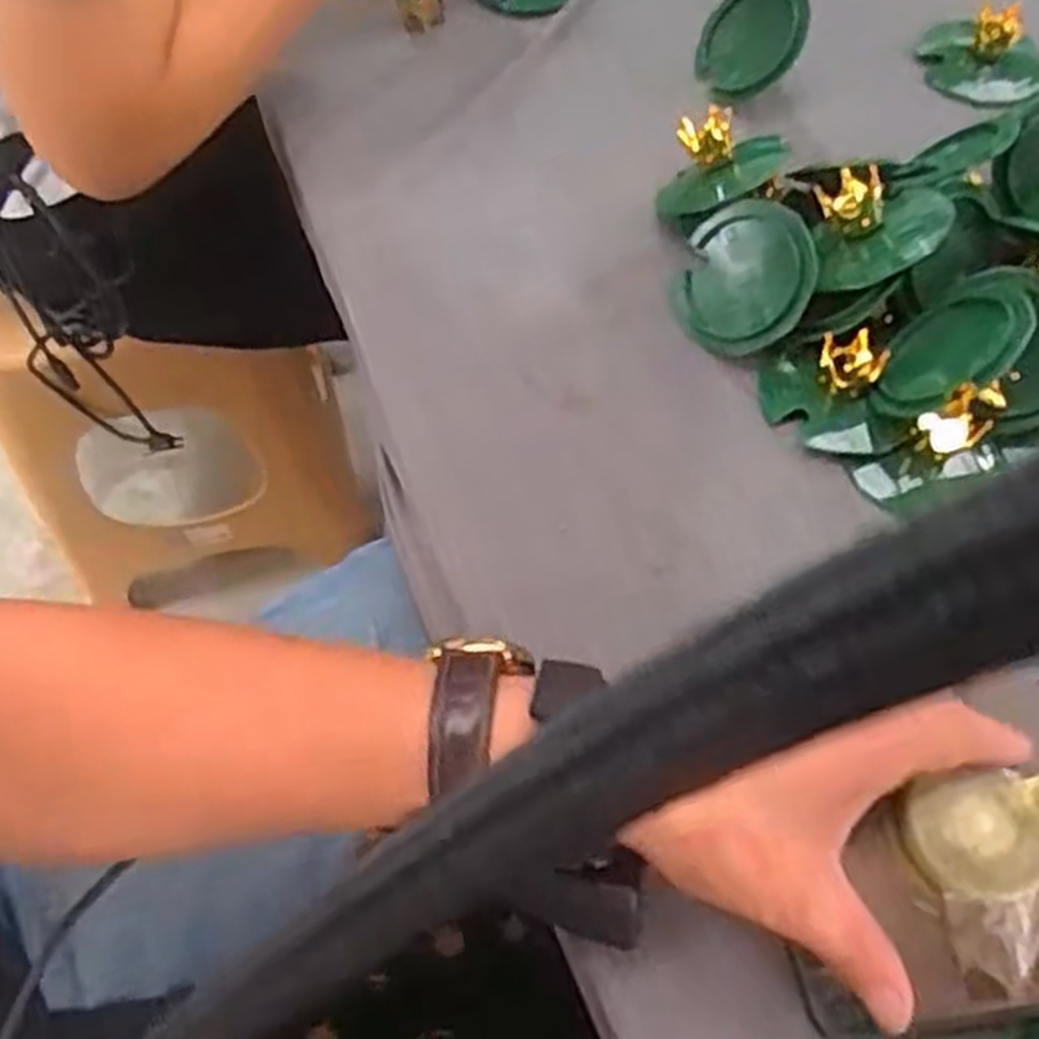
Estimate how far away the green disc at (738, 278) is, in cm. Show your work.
Opposite edges: (745, 198), (744, 358)
Real size ≈ 8.2 cm
Size in the image = √((745 − 744)² + (358 − 198)²) = 160 px
Focal length ≈ 1010 px
Distance from the camera = focal length × real size / size in the image = 1010 × 8.2 / 160 = 51.8 cm
